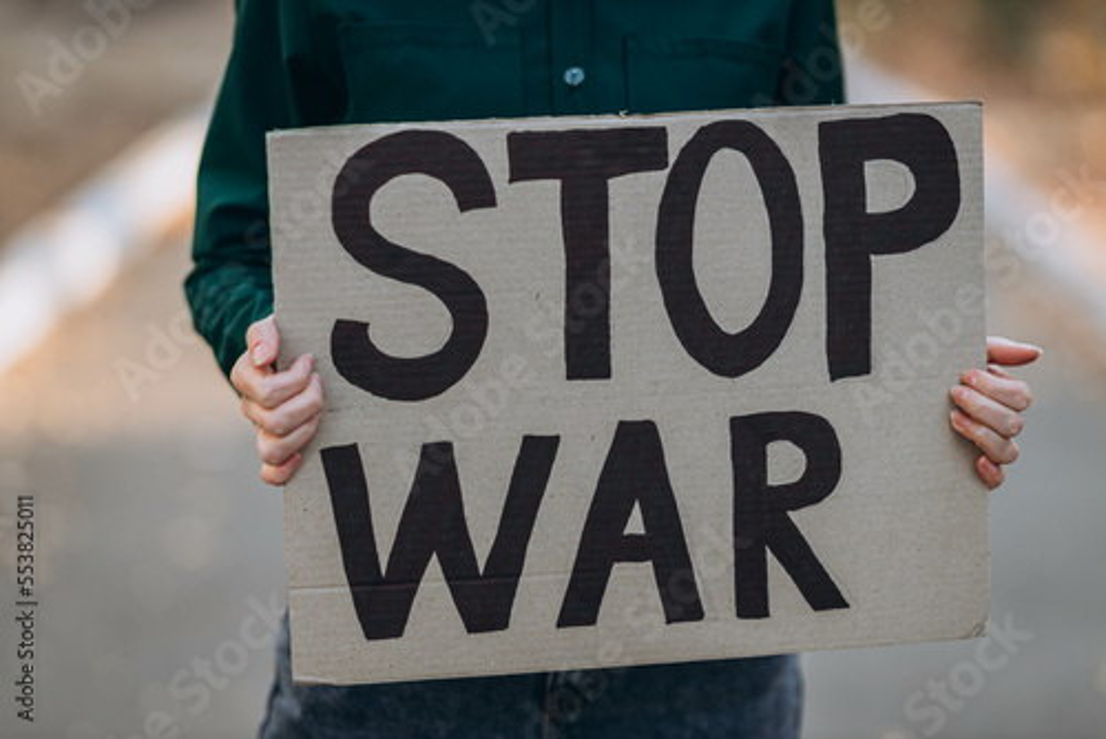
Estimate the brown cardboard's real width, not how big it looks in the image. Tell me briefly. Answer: The brown cardboard has a width of 38.0 centimeters.
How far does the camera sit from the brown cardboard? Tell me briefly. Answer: In this image, the depth of the brown cardboard is roughly 105.6 centimeters.
